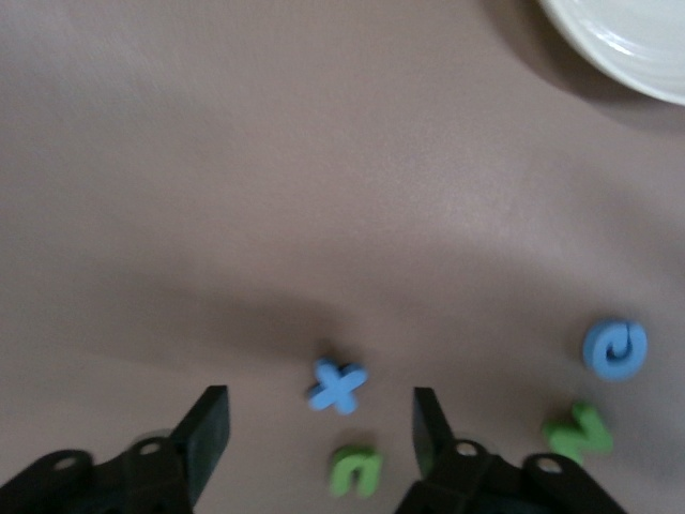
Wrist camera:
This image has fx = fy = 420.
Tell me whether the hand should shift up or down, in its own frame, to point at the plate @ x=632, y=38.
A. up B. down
A. up
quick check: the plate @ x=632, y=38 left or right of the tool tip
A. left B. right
B. right
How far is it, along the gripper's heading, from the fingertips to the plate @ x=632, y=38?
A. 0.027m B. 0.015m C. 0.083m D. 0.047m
A. 0.027m
